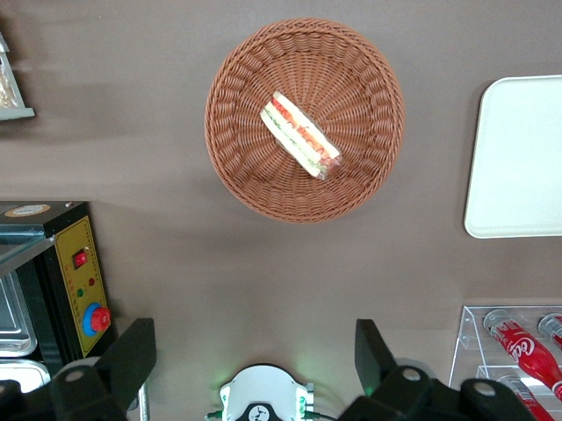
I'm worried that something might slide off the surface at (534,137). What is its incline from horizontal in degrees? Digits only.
0
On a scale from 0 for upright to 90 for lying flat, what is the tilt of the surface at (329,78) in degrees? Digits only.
85
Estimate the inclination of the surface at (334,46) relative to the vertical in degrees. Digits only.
26
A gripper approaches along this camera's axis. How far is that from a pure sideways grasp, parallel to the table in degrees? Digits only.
71
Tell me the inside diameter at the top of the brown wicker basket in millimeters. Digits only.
272
